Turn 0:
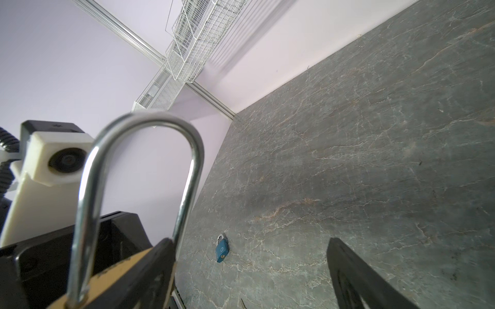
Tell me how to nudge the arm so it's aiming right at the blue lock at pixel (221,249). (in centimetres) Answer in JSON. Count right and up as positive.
{"right_cm": -6.9, "up_cm": -31.7}
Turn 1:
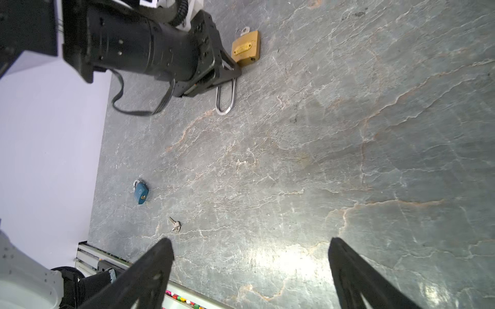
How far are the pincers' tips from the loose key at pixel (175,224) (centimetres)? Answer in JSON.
{"estimate_cm": 30.4}
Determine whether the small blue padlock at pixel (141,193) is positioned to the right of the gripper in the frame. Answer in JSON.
{"estimate": false}
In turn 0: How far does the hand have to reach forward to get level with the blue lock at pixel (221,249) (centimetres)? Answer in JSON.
{"estimate_cm": 21.8}
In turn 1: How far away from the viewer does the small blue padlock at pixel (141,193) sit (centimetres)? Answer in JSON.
{"estimate_cm": 41.1}
